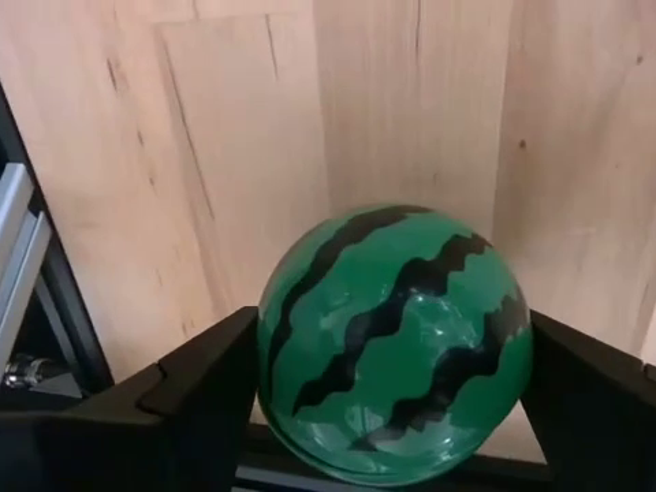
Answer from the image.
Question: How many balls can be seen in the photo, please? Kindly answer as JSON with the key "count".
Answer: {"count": 1}

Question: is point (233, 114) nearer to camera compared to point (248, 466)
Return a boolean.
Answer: True

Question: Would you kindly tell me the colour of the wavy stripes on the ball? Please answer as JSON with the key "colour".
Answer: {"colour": "black"}

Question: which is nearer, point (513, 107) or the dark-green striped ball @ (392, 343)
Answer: dark-green striped ball @ (392, 343)

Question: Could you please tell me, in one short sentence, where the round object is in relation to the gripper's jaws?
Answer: The round object is between the gripper's two jaws.

